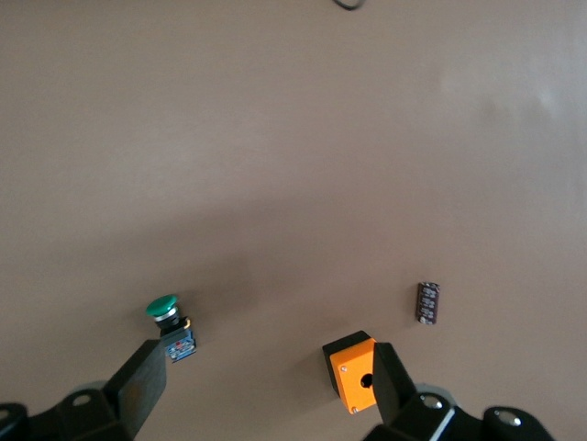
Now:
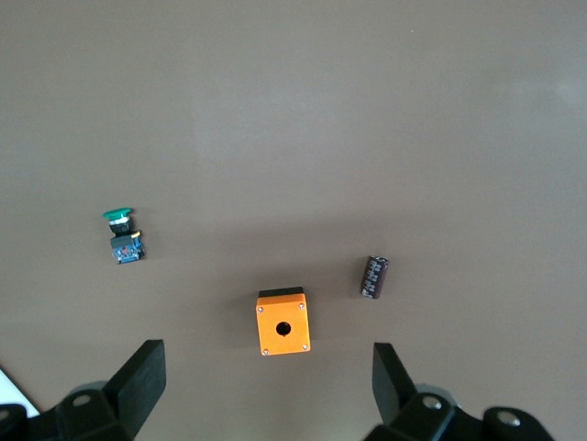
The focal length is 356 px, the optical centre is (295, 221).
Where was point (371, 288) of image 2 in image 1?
[430, 315]
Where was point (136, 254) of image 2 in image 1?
[192, 346]
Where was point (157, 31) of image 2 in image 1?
[174, 95]
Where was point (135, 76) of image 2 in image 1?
[155, 148]
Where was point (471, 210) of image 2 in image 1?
[494, 220]
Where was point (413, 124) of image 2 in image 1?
[436, 151]
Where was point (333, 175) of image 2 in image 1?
[375, 213]
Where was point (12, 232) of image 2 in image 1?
[25, 360]
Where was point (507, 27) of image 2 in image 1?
[496, 53]
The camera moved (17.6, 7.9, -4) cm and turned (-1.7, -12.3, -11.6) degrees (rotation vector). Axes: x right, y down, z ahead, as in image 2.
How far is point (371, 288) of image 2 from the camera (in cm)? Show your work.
In image 1: (430, 315)
Lens distortion: small
With the camera's turn undone = (430, 315) rotated by (1.7, 12.3, 11.6) degrees = (500, 349)
Shift in x = 500 − 371 = 129 px
Pixels from centre = 500 − 295 = 205 px
Depth = (focal length × move right − pixels from centre × move ahead) / shift = (356 × 17.6 − 205 × (-4)) / 129 = (6265.6 − (-820)) / 129 = 7085.6 / 129 = 54.9 cm
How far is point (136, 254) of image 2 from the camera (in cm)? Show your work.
In image 1: (192, 346)
Lens distortion: small
With the camera's turn undone = (192, 346) rotated by (1.7, 12.3, 11.6) degrees = (251, 315)
Shift in x = 251 − 136 = 115 px
Pixels from centre = 251 − 295 = -44 px
Depth = (focal length × move right − pixels from centre × move ahead) / shift = (356 × 17.6 − (-44) × (-4)) / 115 = (6265.6 − 176) / 115 = 6089.6 / 115 = 53.0 cm
